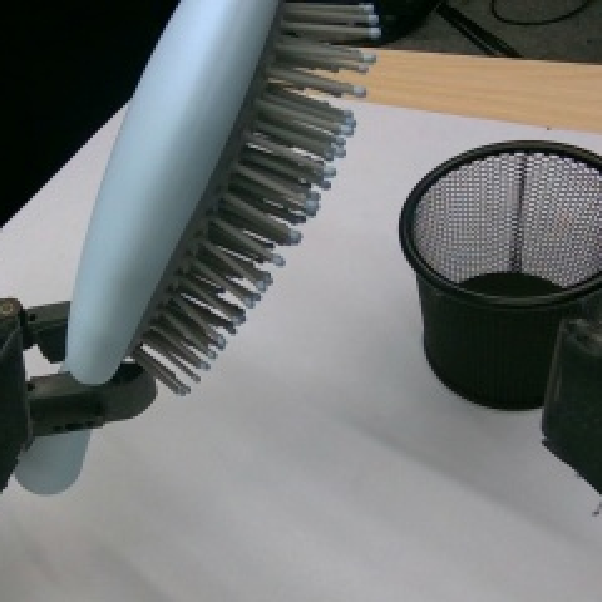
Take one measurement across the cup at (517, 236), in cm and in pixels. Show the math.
Real span ~ 12.0 cm
Endpoints: (436, 372), (571, 148)
Span in pixels = sqrt((571 - 436)**2 + (372 - 148)**2) = 262 px
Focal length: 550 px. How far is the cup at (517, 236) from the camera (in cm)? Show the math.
Distance = focal length * real span / span in pixels = 550 * 12.0 / 262 = 25.2 cm
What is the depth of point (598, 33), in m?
1.329
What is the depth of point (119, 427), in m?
0.346
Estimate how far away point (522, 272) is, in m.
0.302
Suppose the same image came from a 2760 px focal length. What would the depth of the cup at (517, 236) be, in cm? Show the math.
Distance = focal length * real span / span in pixels = 2760 * 12.0 / 262 = 126.4 cm
